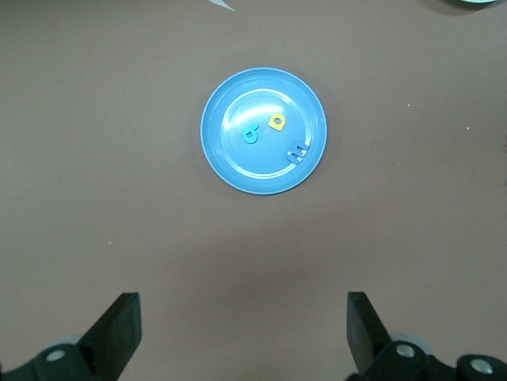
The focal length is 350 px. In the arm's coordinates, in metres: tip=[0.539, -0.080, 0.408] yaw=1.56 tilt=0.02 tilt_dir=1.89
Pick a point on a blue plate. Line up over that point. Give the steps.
Blue plate: pixel (263, 127)
Spot straight below the gripper: (257, 185)
Offset right in the picture ≈ 0.011 m
Offset up in the picture ≈ 0.092 m
Picture right, in the arm's axes = (cos(yaw), sin(yaw)) = (cos(1.56), sin(1.56)) = (0.011, 1.000)
Picture up, in the arm's axes = (-sin(yaw), cos(yaw)) = (-1.000, 0.011)
Move = offset right × picture right + offset up × picture up = 0.011 × (0.011, 1.000) + 0.092 × (-1.000, 0.011) = (-0.092, 0.012) m
New position = tip + move = (0.539, -0.080) + (-0.092, 0.012) = (0.447, -0.068) m
Distance to move = √((-0.092)² + 0.012²) = 0.093 m
Lined up before the move (within 0.02 m)? 0.093 ≥ 0.02, so no
